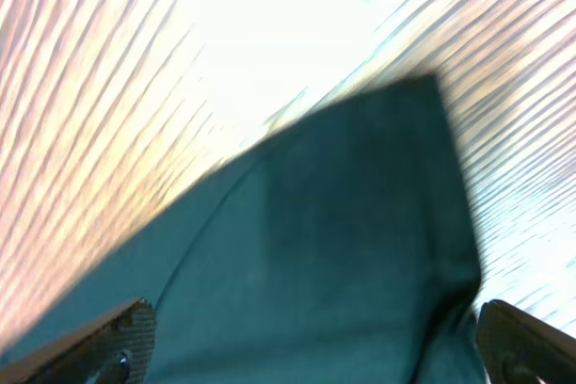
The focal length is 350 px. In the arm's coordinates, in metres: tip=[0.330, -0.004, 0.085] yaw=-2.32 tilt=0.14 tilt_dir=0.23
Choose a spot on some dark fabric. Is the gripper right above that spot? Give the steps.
Dark fabric: pixel (303, 268)
Where the gripper would land: (337, 197)
Error right in the picture ≈ -0.019 m
Error up in the picture ≈ -0.045 m
Picture right, in the arm's axes = (cos(yaw), sin(yaw)) = (cos(-2.32), sin(-2.32)) = (-0.681, -0.732)
Picture up, in the arm's axes = (-sin(yaw), cos(yaw)) = (0.732, -0.681)
Move = error right · picture right + error up · picture up = -0.019 · (-0.681, -0.732) + (-0.045) · (0.732, -0.681) = (-0.020, 0.045) m
Target = tip + move = (0.330, -0.004) + (-0.020, 0.045) = (0.310, 0.041) m
Distance to move = √((-0.020)² + 0.045²) = 0.049 m
Lined up (within 0.02 m)? 0.049 ≥ 0.02, so no
